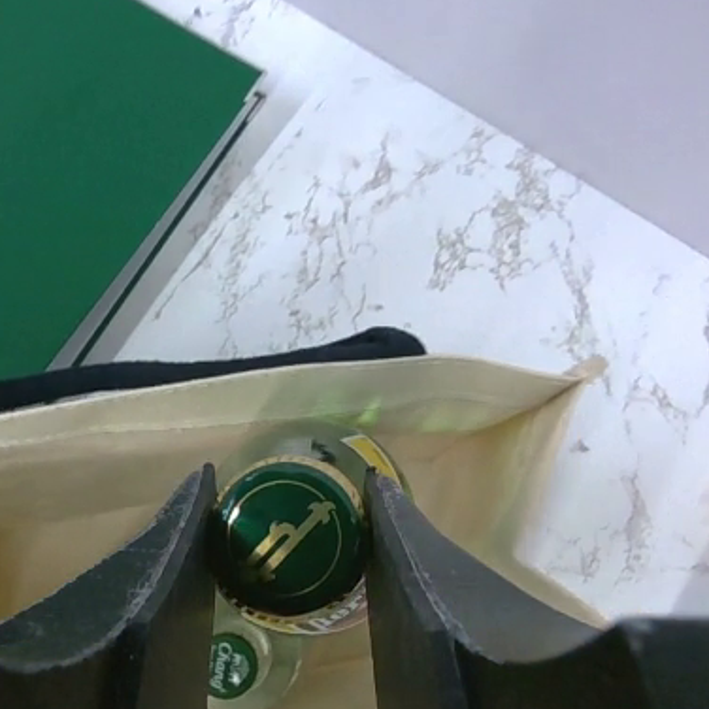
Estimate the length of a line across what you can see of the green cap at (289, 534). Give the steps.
True span ≈ 2.6 cm
Opposite edges: (289, 457), (289, 615)
Apparent span = 615 − 457 = 158 px
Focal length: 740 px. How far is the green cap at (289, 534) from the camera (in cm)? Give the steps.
Distance from the camera = focal length × true span / apparent span = 740 × 2.6 / 158 = 12.2 cm
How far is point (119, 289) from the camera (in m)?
0.511
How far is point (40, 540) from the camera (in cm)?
48.2
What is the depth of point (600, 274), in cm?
53.4
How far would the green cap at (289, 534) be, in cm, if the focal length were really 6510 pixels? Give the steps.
Distance from the camera = focal length × true span / apparent span = 6510 × 2.6 / 158 = 107.1 cm
